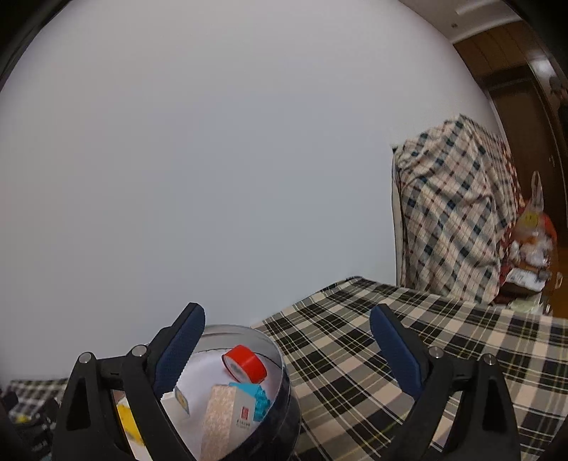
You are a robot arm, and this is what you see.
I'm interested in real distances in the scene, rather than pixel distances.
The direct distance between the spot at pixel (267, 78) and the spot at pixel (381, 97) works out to 0.380m.
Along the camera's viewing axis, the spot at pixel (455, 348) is 0.175m out.
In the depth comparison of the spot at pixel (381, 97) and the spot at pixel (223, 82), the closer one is the spot at pixel (223, 82).
